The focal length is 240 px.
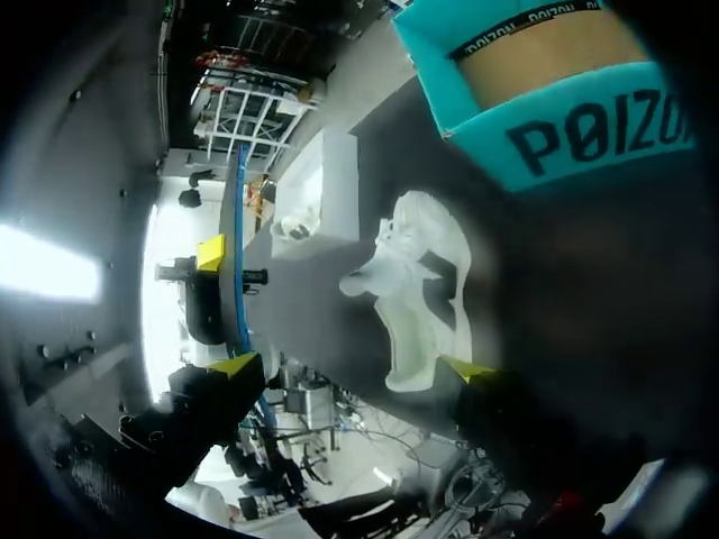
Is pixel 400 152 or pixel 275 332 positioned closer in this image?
pixel 400 152

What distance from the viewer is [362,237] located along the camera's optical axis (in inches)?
20.50

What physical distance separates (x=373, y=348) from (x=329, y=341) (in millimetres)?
189

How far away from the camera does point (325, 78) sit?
107.85 inches

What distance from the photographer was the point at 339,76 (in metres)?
2.38

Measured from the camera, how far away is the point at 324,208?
1.570 feet

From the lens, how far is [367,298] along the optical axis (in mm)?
498

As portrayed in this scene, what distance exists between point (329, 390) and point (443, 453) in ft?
4.24

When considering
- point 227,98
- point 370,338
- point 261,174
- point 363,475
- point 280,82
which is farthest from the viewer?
point 261,174

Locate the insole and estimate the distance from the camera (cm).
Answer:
(407,326), 29.0 cm

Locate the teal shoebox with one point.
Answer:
[561,111]

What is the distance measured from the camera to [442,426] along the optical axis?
0.31 m

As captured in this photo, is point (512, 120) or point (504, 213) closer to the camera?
point (512, 120)

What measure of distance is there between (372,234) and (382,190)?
0.311ft

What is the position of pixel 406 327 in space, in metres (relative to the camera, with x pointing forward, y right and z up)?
(0.292, 0.069, -0.070)

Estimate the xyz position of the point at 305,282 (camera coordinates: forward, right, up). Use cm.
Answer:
(77.7, -15.5, -3.3)

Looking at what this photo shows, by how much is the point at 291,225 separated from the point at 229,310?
523mm

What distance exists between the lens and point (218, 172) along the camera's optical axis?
421.6cm

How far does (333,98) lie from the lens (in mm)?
2512

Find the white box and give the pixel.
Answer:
[320,191]
